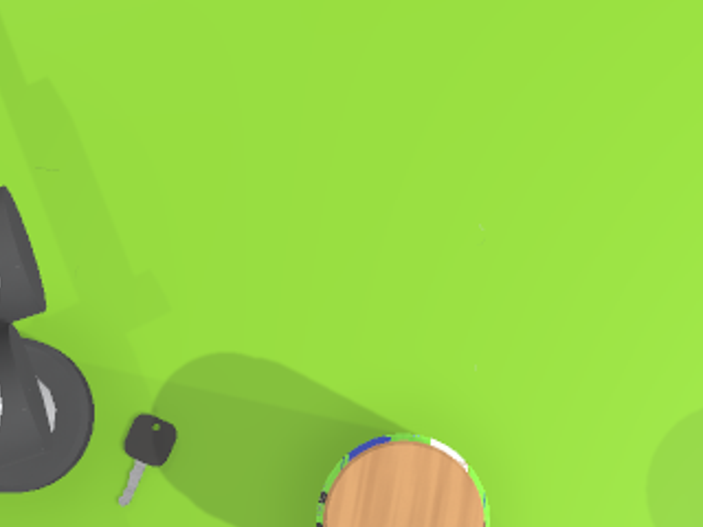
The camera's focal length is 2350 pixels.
Q: Estimate the real-world distance between the jar at 403,521 and the key at 146,449. Measure in meters. Round it. Answer in JSON.
A: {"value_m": 0.2}
Q: Find the real distance, not the image one, between the spot at 622,55 and the spot at 396,475. Measure in meters. Round it. Answer in JSON.
A: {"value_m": 0.3}
Q: I'd like to know the distance between the spot at 157,523 and the spot at 480,58. Measure in meters. Round it. Answer in JSON.
A: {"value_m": 0.3}
Q: Range to the key at 146,449 (meters)? Round it. Answer in JSON.
A: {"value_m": 1.3}
Q: how far away is the spot at 622,55 from the camera in this shot
Measure in meters. Round it. Answer in JSON.
A: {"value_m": 1.3}
